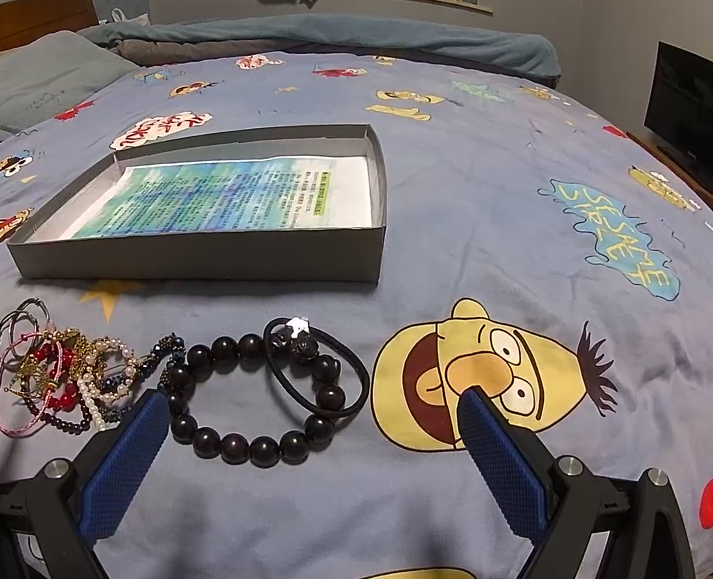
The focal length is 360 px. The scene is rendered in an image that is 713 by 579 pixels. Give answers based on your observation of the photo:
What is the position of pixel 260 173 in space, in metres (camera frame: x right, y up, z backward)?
(-0.087, 0.108, -0.312)

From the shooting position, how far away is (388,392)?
175 millimetres

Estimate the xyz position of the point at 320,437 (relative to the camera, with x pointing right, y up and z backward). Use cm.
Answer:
(-1.6, -7.1, -16.1)

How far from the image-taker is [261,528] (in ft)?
0.43

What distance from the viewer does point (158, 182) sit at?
1.032 ft

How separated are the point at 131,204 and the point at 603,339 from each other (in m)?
0.40

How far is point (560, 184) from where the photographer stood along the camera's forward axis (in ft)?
1.11

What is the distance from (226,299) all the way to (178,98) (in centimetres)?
63.7

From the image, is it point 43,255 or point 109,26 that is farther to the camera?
point 109,26

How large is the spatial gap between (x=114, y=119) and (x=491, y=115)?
698mm

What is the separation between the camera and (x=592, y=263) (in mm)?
245

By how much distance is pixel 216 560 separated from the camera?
0.12 m

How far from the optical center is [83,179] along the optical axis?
0.28 metres

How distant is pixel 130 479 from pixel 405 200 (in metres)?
0.27

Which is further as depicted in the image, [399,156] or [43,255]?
[399,156]

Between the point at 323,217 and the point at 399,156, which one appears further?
the point at 399,156

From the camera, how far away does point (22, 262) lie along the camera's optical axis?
190 mm
